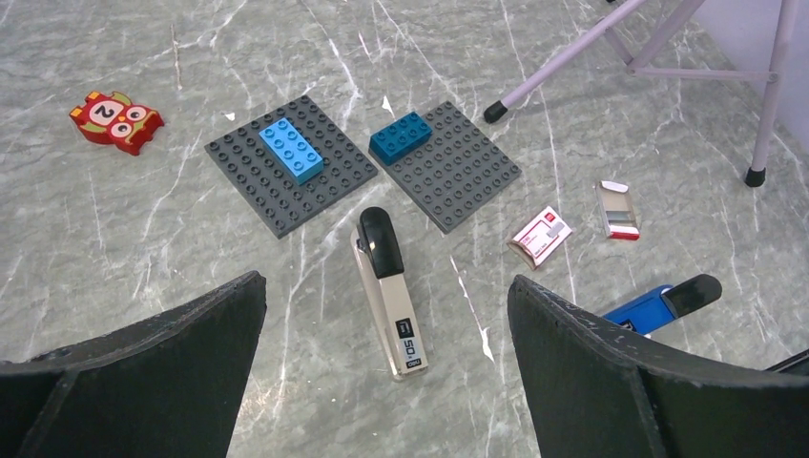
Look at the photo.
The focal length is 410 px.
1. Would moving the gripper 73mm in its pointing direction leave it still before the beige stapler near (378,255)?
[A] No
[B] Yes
[B] Yes
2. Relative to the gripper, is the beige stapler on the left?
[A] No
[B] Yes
[B] Yes
